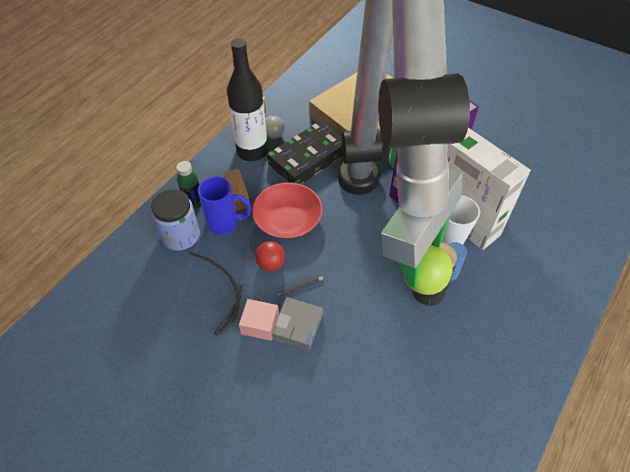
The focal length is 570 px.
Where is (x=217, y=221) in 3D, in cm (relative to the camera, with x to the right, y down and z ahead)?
(-20.3, -2.9, 117.6)

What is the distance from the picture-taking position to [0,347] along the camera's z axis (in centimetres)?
106.1

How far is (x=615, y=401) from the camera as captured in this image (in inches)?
69.21

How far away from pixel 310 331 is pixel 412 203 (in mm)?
479

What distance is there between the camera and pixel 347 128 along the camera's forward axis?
1.328m

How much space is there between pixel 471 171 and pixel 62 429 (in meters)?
0.873

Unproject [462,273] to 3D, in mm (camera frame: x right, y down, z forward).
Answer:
(299, 76, 1158)

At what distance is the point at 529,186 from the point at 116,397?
0.972 metres

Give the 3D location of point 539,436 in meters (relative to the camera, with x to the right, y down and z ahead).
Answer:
(0.380, 0.339, 0.972)

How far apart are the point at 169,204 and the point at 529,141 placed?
33.71 inches

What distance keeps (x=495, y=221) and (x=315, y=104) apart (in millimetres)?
528

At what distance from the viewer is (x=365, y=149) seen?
46.36 inches

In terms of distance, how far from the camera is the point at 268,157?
1.307 metres

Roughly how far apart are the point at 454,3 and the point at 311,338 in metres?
1.183

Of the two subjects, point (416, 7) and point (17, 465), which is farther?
point (17, 465)

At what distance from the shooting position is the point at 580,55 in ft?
5.117

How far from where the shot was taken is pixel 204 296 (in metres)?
1.127

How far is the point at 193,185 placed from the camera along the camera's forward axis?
1.199 m

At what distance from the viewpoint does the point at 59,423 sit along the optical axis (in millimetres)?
979
